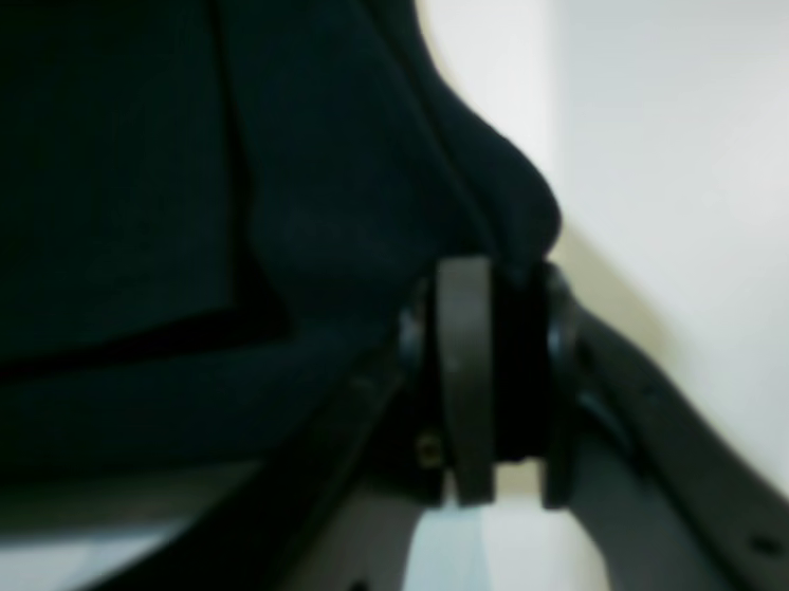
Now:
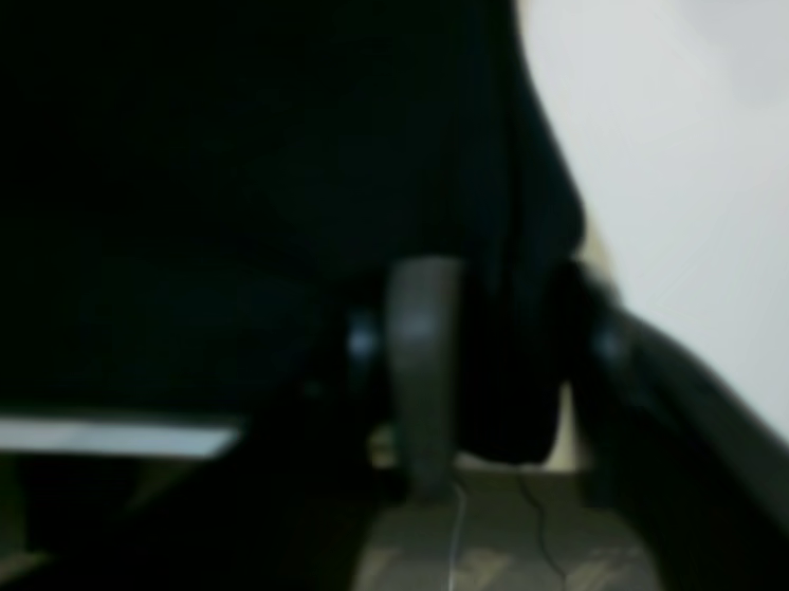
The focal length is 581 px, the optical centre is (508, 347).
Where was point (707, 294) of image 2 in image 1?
out of view
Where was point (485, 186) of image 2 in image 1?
moved
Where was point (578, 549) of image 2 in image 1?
out of view
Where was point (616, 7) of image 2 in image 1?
[544, 562]
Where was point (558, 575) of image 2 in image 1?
out of view
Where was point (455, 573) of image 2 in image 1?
out of view
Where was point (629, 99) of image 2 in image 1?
out of view
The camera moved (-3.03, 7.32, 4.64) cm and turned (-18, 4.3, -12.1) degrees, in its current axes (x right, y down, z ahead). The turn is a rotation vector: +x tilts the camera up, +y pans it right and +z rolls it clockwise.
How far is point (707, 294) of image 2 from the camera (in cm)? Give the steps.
Same point in image 1: out of view, so can't triangulate
Depth by eye ≈ 13.7 cm
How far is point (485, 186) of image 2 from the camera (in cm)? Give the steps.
Same point in image 1: it moved, so can't triangulate
Depth by eye ≈ 11.0 cm
